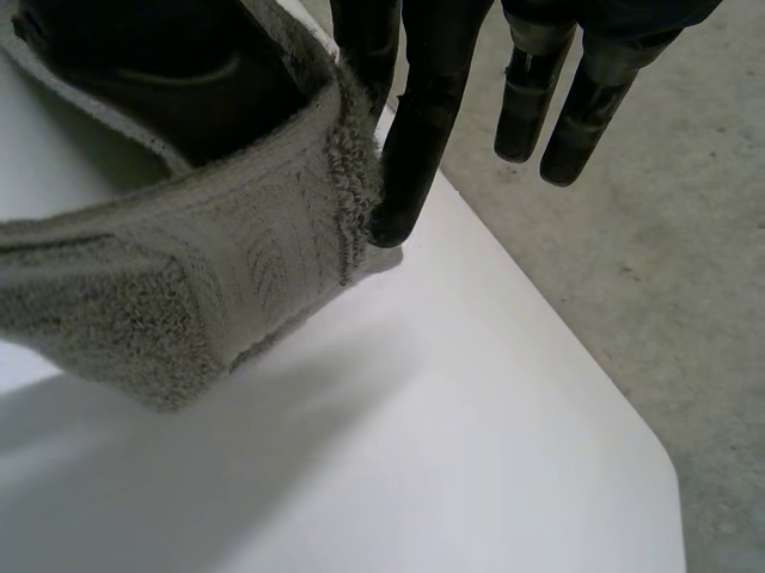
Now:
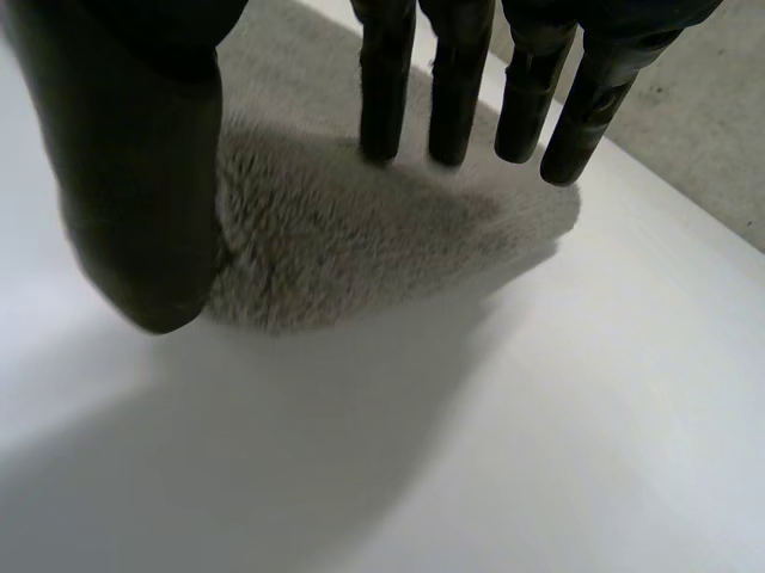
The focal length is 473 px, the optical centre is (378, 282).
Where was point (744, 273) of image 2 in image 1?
[542, 344]
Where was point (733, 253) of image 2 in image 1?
[541, 324]
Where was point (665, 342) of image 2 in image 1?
[439, 396]
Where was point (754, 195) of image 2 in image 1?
[569, 277]
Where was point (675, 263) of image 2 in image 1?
[480, 327]
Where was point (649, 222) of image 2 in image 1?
[471, 286]
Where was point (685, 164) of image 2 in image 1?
[523, 239]
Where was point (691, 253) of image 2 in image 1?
[499, 320]
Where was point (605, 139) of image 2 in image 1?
[463, 203]
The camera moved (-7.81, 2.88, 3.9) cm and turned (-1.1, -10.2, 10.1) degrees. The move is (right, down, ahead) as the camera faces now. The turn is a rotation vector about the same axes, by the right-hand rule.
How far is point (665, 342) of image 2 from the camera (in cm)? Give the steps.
Same point in image 1: (439, 396)
Lens distortion: small
With the camera's turn undone = (439, 396) rotated by (1.1, 10.2, -10.1) degrees = (546, 371)
Shift in x = 546 − 665 = -119 px
Pixels from centre = 546 − 378 = 168 px
Depth = (focal length × move right − pixels from centre × move ahead) ÷ shift = (473 × (-7.81) − 168 × 3.9) ÷ (-119) = (-3694.13 − 655.2) ÷ (-119) = -4349.33 ÷ (-119) = 36.5 cm
